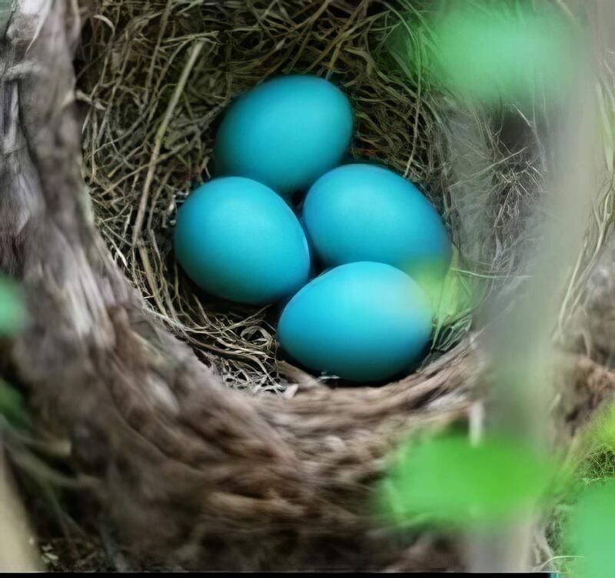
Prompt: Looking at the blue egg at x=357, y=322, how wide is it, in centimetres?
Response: 2.2 centimeters

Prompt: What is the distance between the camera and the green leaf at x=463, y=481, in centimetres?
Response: 15.3 centimeters

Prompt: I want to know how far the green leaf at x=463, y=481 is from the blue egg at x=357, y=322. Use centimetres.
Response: 5.2 centimeters

